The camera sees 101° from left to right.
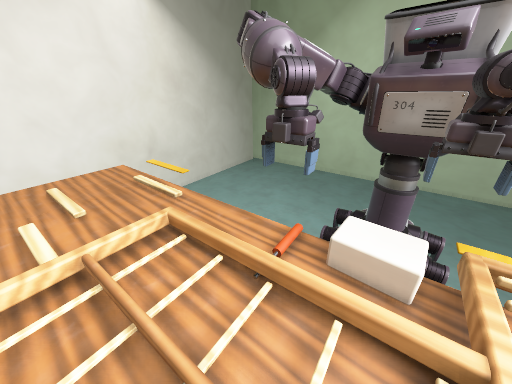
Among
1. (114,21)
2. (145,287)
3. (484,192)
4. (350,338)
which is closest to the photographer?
(350,338)

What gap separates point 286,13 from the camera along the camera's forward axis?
2936mm

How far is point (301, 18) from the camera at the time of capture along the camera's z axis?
9.352 feet

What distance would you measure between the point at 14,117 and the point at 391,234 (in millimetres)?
2438

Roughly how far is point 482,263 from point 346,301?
317 mm

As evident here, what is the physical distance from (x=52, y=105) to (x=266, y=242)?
2.16 metres

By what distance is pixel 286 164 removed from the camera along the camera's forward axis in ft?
12.35

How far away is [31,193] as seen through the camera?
0.93 metres

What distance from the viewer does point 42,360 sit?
0.35m

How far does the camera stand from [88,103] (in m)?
1.87

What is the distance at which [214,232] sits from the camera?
21.47 inches

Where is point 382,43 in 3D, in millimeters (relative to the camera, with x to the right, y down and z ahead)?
(1478, -1736, 2455)

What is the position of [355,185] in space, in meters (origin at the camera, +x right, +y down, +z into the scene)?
(1.374, -0.090, 2.901)

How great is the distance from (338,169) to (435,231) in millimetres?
1562

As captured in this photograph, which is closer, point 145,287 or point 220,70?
point 145,287

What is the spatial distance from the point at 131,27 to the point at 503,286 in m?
2.88

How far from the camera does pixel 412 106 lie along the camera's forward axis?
645mm

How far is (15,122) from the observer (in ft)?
5.12

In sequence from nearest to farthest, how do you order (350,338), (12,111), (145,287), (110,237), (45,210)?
(350,338)
(145,287)
(110,237)
(45,210)
(12,111)

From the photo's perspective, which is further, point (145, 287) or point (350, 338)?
point (145, 287)

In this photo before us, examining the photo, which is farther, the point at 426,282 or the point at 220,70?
the point at 220,70

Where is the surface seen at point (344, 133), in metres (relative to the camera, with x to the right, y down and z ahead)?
(1.282, -0.847, 3.043)

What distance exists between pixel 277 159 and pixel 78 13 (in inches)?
116.80
